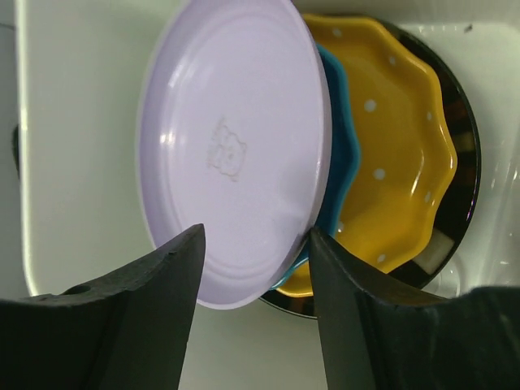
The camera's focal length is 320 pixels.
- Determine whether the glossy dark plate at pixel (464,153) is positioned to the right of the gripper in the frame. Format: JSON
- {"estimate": true}
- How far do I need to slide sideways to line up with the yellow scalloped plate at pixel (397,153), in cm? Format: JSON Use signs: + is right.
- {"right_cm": 8.8}
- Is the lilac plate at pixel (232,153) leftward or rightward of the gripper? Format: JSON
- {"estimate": "left"}
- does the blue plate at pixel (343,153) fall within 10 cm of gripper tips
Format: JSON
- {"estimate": true}
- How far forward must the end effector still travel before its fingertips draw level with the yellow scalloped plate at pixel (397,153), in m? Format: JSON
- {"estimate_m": 0.068}
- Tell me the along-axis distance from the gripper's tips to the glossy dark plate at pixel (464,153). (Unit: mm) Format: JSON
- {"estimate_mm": 58}
